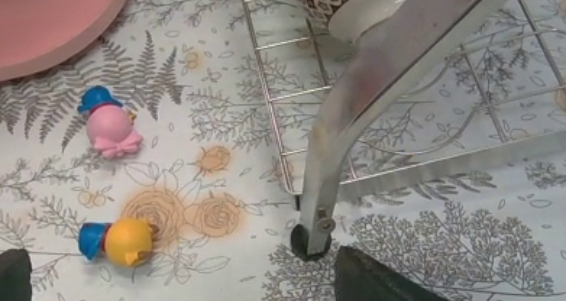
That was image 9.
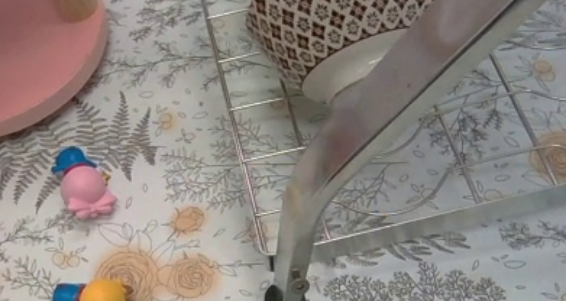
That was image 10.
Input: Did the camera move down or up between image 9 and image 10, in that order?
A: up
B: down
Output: A
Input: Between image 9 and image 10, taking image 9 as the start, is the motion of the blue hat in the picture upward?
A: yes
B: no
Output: B
